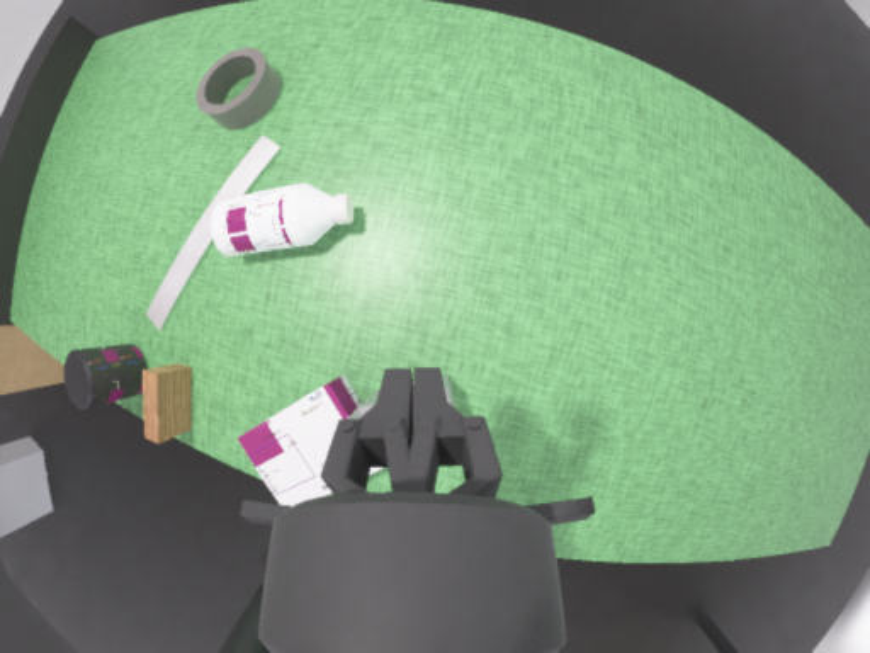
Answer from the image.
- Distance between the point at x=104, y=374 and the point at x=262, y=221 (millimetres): 279 millimeters
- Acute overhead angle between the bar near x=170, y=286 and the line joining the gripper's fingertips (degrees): 49 deg
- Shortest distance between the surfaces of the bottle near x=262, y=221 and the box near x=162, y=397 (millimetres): 152 millimeters
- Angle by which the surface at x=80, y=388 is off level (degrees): 1 deg
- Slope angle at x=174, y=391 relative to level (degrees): 90 deg
